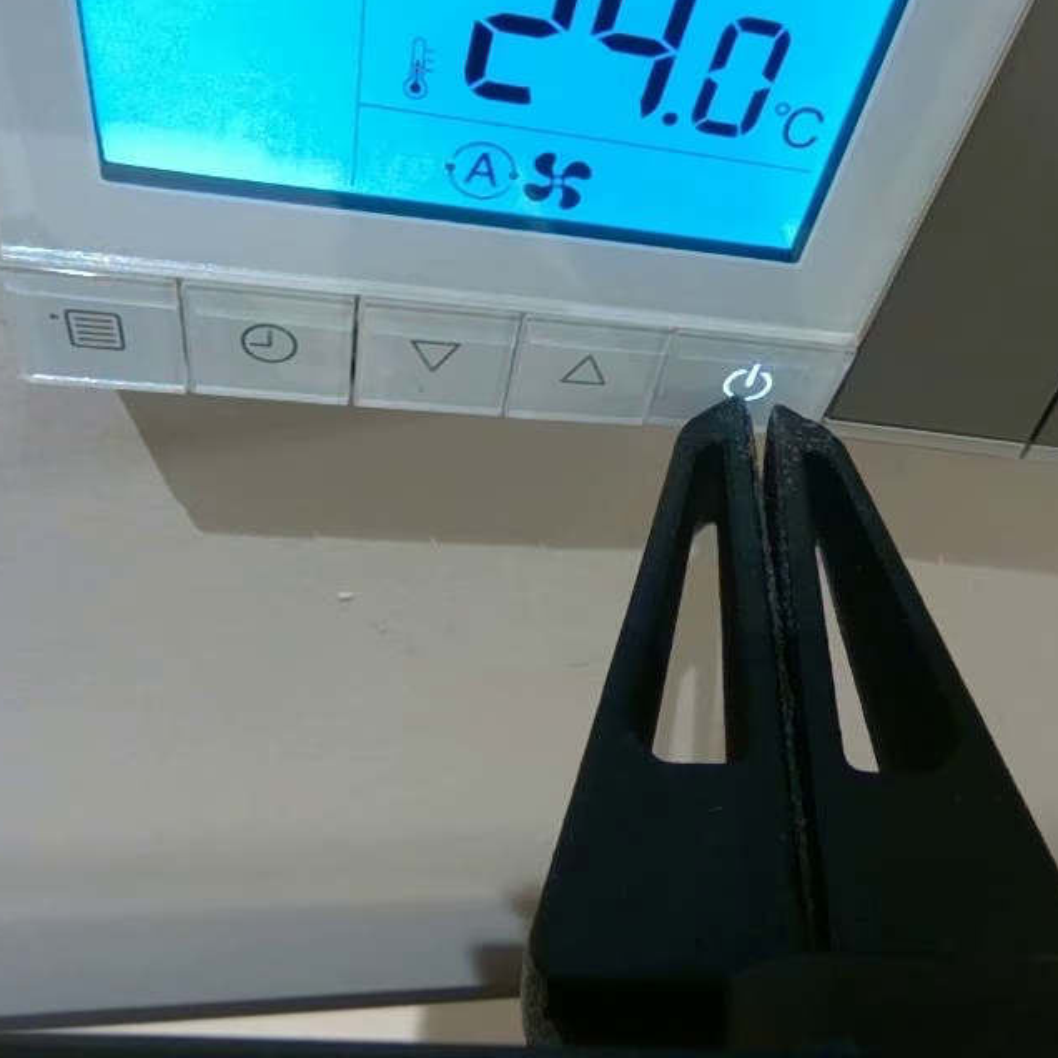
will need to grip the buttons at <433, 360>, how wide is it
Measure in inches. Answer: Approximately 0.6 inches
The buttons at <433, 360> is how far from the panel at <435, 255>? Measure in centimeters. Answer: Approximately 1.3 centimeters
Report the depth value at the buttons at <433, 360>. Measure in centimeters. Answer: Approximately 11.5 centimeters
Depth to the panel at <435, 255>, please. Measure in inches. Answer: Approximately 4.2 inches
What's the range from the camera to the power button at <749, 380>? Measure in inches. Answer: Approximately 4.8 inches
